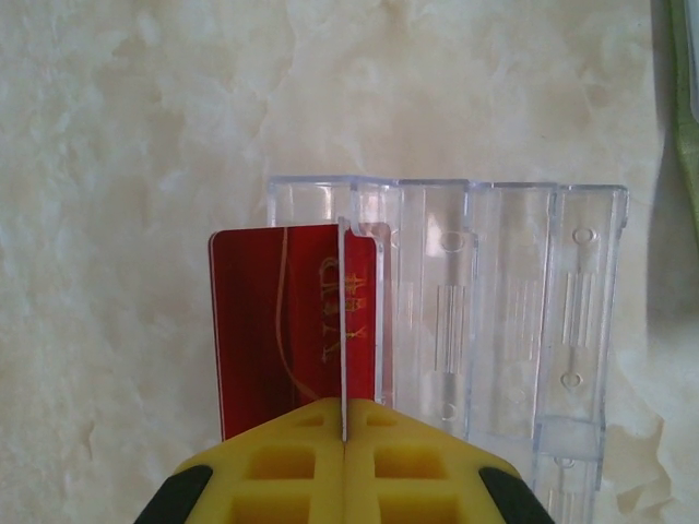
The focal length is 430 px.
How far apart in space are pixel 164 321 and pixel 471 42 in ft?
0.697

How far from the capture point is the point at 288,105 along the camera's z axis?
0.205 metres

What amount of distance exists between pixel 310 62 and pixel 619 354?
18.5 centimetres

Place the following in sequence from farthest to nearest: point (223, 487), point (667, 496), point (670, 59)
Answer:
point (667, 496) > point (670, 59) > point (223, 487)

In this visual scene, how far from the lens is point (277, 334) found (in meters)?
0.108

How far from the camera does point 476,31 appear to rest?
175 mm

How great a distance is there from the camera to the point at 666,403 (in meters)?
0.172

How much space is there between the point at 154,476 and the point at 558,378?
24.3 cm

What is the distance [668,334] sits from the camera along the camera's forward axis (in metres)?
0.169

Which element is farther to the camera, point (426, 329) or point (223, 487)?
point (426, 329)

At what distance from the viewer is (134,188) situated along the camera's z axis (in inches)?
9.50

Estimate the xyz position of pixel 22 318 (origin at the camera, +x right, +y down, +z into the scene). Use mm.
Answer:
(-216, 35, 286)

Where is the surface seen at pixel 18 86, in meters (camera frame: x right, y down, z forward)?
(-0.197, -0.109, 0.258)

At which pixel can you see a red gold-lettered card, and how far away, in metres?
(274, 328), 0.107 metres

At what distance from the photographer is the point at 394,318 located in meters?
0.203

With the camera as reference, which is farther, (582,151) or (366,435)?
(582,151)

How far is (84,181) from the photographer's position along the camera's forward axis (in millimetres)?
252

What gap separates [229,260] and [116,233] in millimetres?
184
